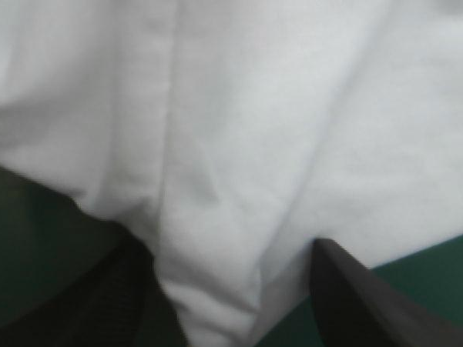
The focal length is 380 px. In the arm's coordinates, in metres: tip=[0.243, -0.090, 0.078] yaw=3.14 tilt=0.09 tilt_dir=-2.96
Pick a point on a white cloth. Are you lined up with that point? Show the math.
White cloth: at (242, 130)
Spot straight below the gripper: (231, 265)
Gap right in the image ≈ 0.002 m
Gap up in the image ≈ 0.048 m
Image right, in the arm's axes = (cos(yaw), sin(yaw)) = (cos(3.14), sin(3.14)) = (-1.000, 0.002)
Image up, in the arm's axes = (-sin(yaw), cos(yaw)) = (-0.002, -1.000)
Move = gap right × image right + gap up × image up = 0.002 × (-1.000, 0.002) + 0.048 × (-0.002, -1.000) = (-0.002, -0.048) m
Goal = tip + move = (0.243, -0.090) + (-0.002, -0.048) = (0.241, -0.138) m
Distance to move = √((-0.002)² + (-0.048)²) = 0.048 m
Lined up (within 0.02 m)? 0.048 ≥ 0.02, so no
